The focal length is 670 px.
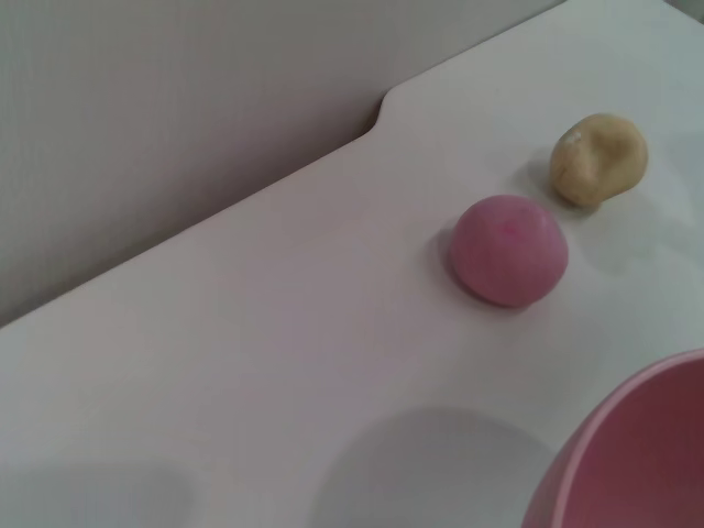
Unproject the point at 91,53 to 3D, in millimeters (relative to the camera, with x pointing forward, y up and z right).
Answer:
(278, 88, -104)

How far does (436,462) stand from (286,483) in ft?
0.231

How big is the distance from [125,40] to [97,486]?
7.33 inches

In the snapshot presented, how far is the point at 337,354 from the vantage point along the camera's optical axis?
1.107 ft

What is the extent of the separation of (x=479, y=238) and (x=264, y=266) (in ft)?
0.388

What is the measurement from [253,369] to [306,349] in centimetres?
2.9

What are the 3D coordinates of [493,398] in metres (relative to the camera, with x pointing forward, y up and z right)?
(0.340, -0.067, 0.075)

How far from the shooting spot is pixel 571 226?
1.428 feet

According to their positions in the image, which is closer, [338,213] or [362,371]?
[362,371]

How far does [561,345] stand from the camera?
37.0cm

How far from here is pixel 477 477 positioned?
311 millimetres

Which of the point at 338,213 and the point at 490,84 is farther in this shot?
the point at 490,84

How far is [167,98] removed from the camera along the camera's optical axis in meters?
0.328

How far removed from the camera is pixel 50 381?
29.9 cm

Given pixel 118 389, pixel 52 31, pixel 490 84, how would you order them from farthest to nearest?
pixel 490 84, pixel 118 389, pixel 52 31

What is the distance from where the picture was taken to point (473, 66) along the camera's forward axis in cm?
53.4

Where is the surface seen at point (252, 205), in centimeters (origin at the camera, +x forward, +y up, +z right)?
(39.2, 3.6, -5.4)

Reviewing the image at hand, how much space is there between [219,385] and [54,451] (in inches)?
2.88

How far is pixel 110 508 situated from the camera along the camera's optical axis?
27.0 cm

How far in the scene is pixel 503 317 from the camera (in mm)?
375

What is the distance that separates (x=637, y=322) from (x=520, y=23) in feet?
1.050

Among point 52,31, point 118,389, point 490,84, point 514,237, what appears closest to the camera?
point 52,31

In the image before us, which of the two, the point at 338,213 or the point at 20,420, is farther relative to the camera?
the point at 338,213
